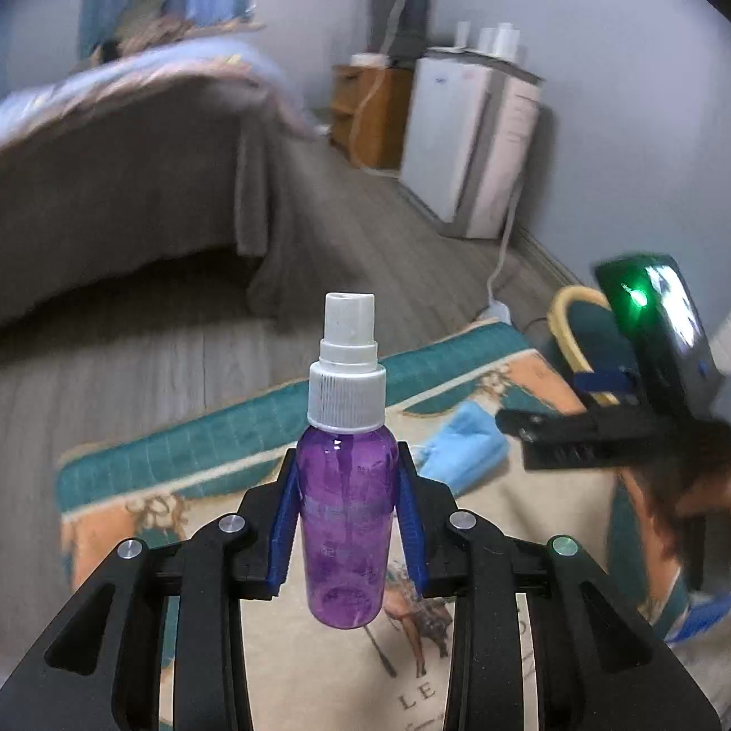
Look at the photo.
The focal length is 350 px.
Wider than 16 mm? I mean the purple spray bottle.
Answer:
yep
